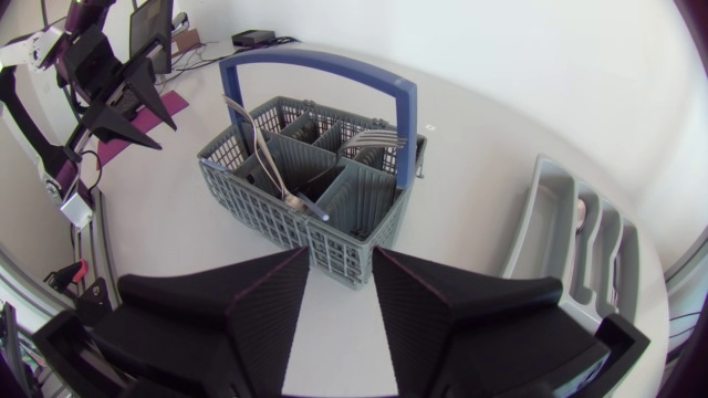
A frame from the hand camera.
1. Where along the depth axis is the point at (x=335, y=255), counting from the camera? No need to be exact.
approx. 21 cm
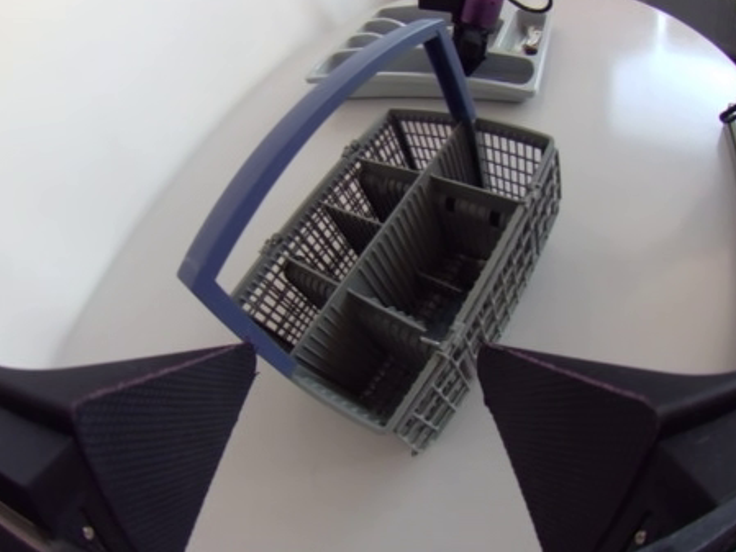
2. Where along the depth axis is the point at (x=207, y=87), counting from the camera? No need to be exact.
approx. 65 cm
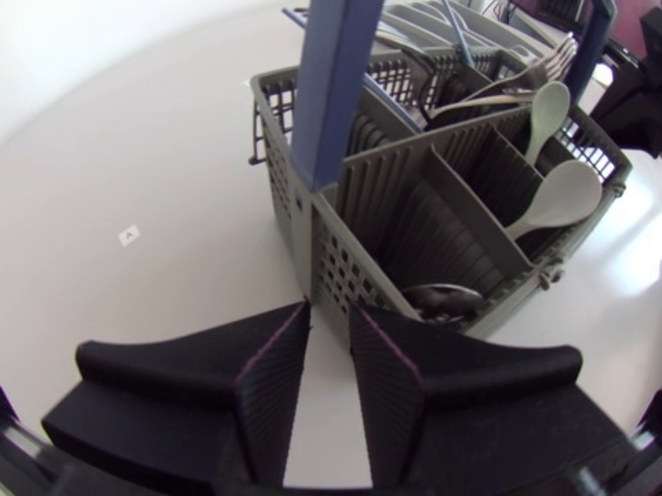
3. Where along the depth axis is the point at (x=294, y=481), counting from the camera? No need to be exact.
approx. 15 cm
